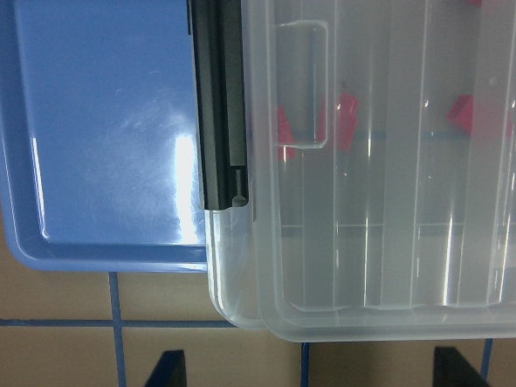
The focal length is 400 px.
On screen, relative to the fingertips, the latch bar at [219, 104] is higher.
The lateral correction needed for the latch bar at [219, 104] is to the left.
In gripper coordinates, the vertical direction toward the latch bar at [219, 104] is up.
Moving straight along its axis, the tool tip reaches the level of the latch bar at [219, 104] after 12.9 cm.
